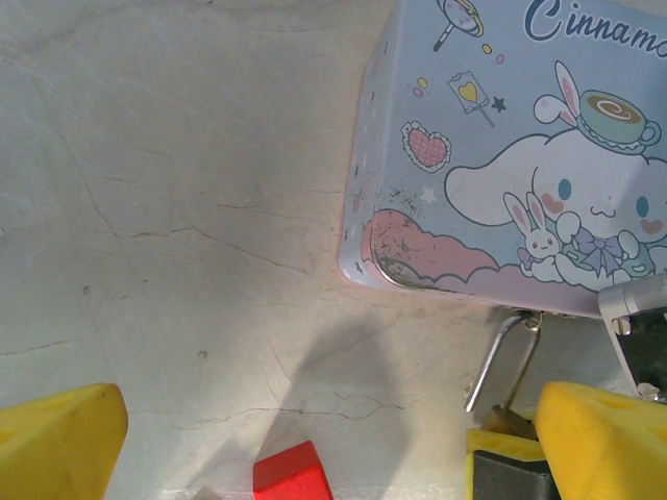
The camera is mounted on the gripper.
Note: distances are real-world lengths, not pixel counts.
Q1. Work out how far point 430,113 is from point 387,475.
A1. 170 millimeters

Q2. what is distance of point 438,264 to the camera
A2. 139 millimeters

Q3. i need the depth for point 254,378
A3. 195 millimeters

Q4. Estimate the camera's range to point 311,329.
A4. 203 millimeters

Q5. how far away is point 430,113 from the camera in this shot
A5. 145 millimeters

